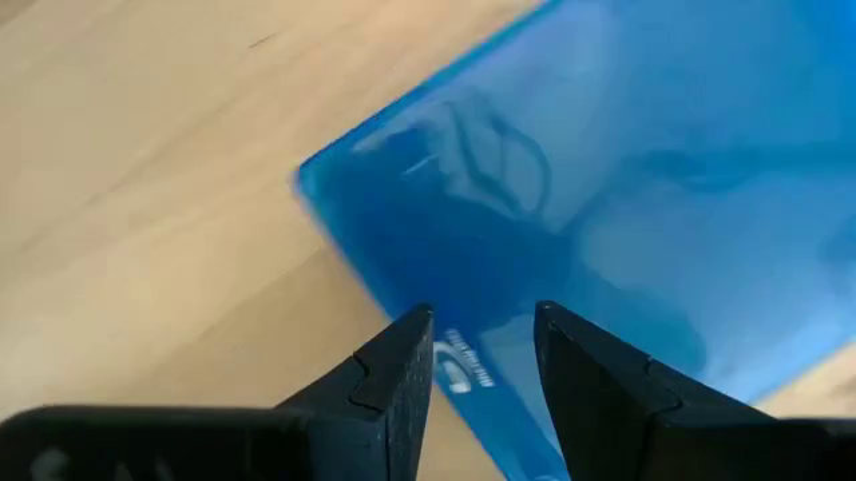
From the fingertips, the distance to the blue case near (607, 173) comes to 5.9 centimetres.
